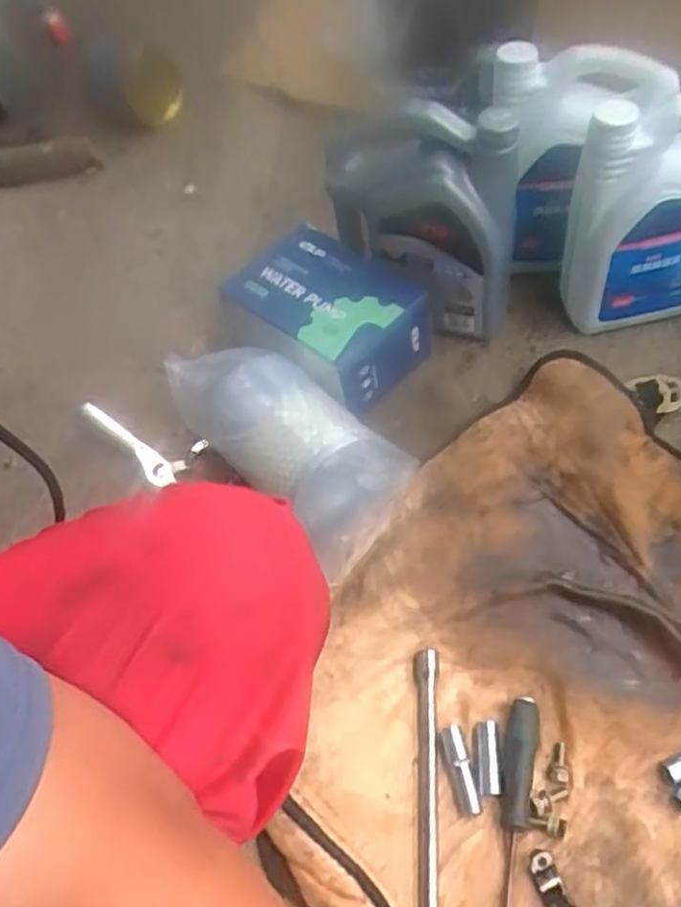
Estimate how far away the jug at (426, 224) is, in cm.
89.9
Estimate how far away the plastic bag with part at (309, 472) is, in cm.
82.4
